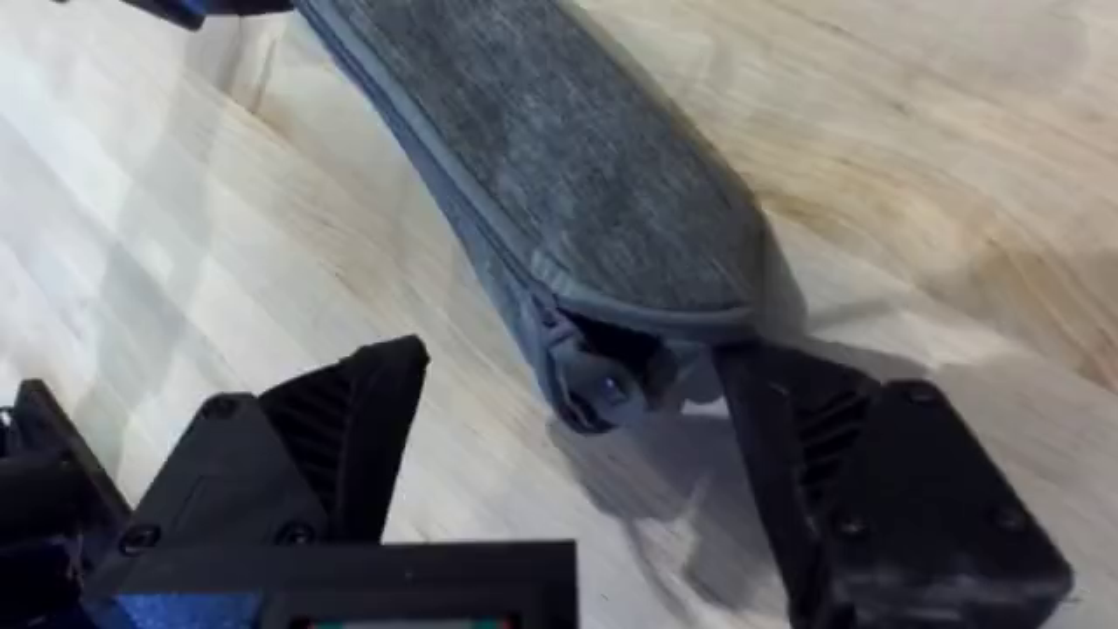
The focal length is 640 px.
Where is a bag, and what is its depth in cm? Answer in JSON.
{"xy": [607, 224], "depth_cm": 18.7}
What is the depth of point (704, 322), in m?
0.188
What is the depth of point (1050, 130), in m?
0.188
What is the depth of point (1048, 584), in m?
0.097
